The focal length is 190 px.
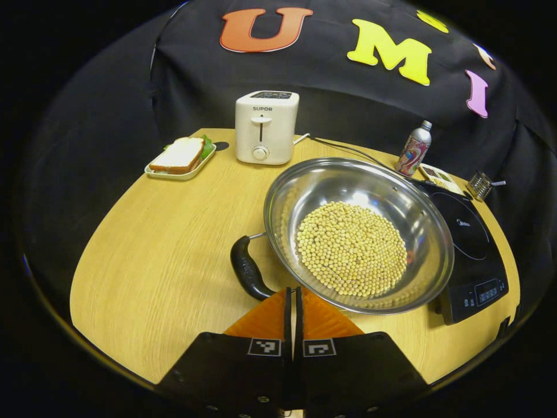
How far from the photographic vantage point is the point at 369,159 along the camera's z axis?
45.8 cm

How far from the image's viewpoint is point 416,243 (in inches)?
8.72

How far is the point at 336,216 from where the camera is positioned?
273 millimetres

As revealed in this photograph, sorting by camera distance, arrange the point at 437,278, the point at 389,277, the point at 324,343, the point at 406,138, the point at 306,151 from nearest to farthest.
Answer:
the point at 324,343 → the point at 437,278 → the point at 389,277 → the point at 306,151 → the point at 406,138

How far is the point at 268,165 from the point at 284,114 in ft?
0.430

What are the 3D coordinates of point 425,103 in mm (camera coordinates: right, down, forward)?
(541, -472, 425)

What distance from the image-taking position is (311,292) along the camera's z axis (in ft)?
0.428

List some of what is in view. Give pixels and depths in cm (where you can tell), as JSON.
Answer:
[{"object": "wire holder", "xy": [479, 184]}, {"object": "cooktop", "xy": [471, 244]}, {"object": "small dish", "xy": [440, 177], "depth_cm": 41.1}, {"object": "bottle", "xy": [413, 149], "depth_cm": 35.6}, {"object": "table", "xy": [161, 255], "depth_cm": 21.6}, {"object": "sandwich", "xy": [181, 158], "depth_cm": 32.8}]

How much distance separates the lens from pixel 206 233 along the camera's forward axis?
0.826ft

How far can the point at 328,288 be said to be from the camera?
19.4 centimetres

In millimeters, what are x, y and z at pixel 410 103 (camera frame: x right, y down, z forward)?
(471, -456, 449)

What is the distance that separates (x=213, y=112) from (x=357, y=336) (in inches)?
28.32

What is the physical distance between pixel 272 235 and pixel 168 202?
0.221 m

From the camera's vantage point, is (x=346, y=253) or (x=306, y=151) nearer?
(x=346, y=253)

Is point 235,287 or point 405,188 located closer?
point 235,287

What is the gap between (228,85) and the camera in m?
0.474

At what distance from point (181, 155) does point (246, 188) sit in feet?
0.556

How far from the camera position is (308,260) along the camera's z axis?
0.223 meters
